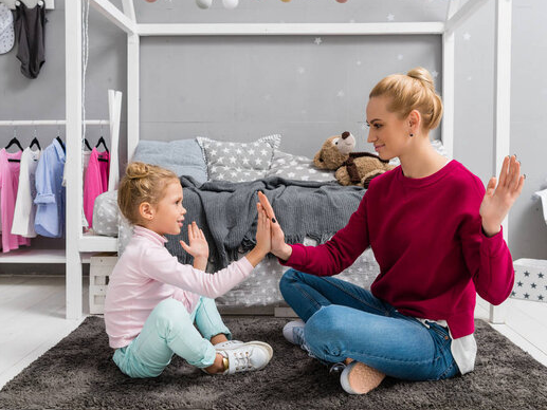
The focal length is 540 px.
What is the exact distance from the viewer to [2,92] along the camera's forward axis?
309 centimetres

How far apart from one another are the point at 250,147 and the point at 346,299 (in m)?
1.50

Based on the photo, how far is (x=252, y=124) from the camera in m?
3.09

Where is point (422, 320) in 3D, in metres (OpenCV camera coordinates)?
(0.39, 0.30, 1.42)

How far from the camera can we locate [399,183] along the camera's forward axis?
1478 mm

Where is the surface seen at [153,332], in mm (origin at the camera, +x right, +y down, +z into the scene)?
(-306, 326, 1398)

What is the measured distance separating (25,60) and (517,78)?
2708mm

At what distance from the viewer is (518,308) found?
7.58 ft

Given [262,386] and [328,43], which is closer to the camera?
[262,386]

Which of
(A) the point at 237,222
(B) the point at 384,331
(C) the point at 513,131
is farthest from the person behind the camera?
(C) the point at 513,131

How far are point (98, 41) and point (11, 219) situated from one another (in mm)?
1096

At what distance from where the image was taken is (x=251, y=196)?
2.13 metres

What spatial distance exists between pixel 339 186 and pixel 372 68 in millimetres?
1006

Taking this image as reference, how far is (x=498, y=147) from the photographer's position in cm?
209

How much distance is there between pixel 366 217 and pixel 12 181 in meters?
1.97

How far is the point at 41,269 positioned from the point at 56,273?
0.09 meters

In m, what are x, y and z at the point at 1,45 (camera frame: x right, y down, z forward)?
(-1.50, -0.88, 3.05)

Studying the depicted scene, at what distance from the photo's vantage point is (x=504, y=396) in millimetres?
1367

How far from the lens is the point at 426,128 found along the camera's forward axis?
141 centimetres

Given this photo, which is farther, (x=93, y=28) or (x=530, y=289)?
(x=93, y=28)

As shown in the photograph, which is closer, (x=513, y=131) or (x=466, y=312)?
(x=466, y=312)

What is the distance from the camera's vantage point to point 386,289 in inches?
59.4

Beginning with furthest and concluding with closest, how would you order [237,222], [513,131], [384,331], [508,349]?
[513,131] → [237,222] → [508,349] → [384,331]
